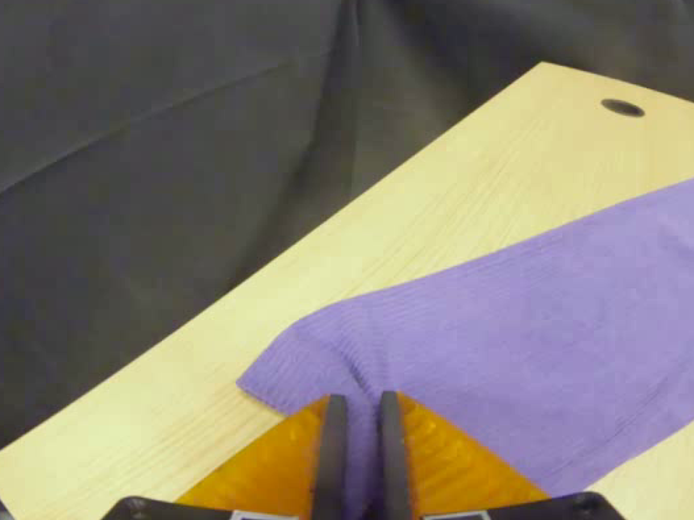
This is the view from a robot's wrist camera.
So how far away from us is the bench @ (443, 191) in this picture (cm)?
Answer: Around 29.7cm.
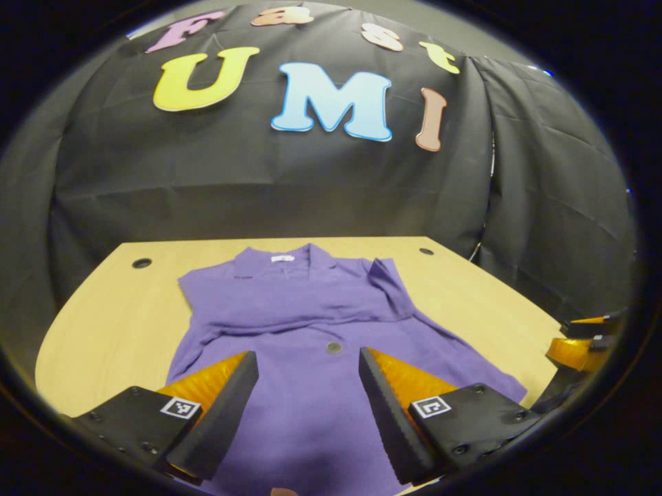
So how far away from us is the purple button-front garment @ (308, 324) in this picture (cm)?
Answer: Around 31.7cm.
